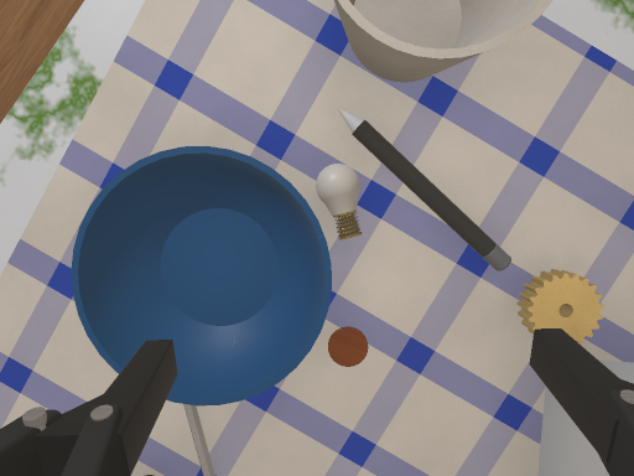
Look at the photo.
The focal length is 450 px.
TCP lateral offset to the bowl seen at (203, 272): left by 7 cm
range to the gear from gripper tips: 13 cm
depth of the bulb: 21 cm
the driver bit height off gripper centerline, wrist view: down by 10 cm
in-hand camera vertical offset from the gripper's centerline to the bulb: up by 3 cm
